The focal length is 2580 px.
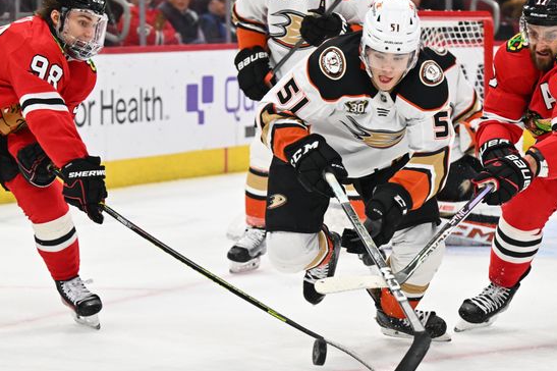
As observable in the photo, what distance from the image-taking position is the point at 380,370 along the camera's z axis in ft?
20.6

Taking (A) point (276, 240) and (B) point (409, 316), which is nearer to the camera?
(B) point (409, 316)

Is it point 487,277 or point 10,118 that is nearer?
point 10,118

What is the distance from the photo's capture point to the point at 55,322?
739cm

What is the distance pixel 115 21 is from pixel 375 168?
675 cm

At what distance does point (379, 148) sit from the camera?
7.08 m

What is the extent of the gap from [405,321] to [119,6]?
718cm

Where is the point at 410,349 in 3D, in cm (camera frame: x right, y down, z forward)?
(29, 36, 571)

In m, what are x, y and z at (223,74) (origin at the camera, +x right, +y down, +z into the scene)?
(-0.31, -0.63, 14.61)

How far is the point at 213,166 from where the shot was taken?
578 inches

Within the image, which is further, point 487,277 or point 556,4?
point 487,277

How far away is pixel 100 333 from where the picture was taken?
712 cm

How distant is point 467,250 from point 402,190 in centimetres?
367

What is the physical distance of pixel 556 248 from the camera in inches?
395

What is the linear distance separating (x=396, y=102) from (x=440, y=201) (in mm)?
3440

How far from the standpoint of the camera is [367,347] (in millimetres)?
6783

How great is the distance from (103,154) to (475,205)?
6762 millimetres

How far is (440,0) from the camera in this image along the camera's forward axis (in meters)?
16.7

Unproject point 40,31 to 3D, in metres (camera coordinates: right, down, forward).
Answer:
(-0.63, -0.41, 6.79)

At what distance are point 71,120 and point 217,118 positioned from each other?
7931mm

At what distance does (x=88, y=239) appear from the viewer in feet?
34.3

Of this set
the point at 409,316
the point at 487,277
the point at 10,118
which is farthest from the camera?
the point at 487,277

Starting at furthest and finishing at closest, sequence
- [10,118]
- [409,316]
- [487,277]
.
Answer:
1. [487,277]
2. [10,118]
3. [409,316]
